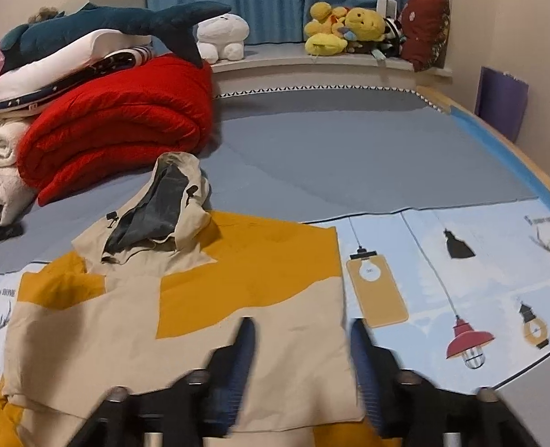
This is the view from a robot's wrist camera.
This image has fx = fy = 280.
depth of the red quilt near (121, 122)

53.0cm from the camera.

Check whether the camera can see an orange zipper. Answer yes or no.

no

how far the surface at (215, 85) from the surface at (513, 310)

Looks like 113.3cm.

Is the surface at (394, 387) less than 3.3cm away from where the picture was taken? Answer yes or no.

no

